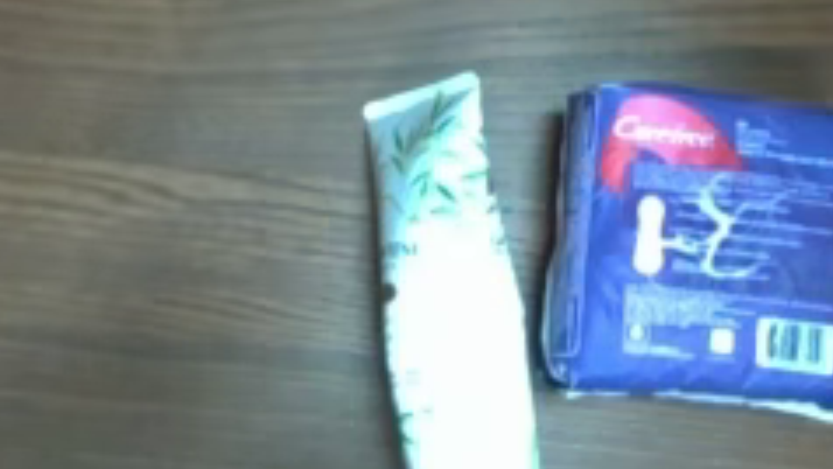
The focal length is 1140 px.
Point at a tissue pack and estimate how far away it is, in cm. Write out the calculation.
Location: (712, 253)
Endpoints: (704, 398), (738, 95)
Span in the image = sqrt((738 - 704)^2 + (398 - 95)^2) = 305 px
Actual span ≈ 12.3 cm
Distance from the camera = focal length * actual span / span in the image = 1140 * 12.3 / 305 = 46.0 cm
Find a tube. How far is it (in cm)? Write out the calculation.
Location: (456, 337)
Endpoints: (391, 361), (523, 346)
Span in the image = sqrt((523 - 391)^2 + (361 - 346)^2) = 133 px
Actual span ≈ 5.2 cm
Distance from the camera = focal length * actual span / span in the image = 1140 * 5.2 / 133 = 44.6 cm
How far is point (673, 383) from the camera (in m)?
0.45
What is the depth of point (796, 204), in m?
0.46
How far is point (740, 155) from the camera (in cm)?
46.5
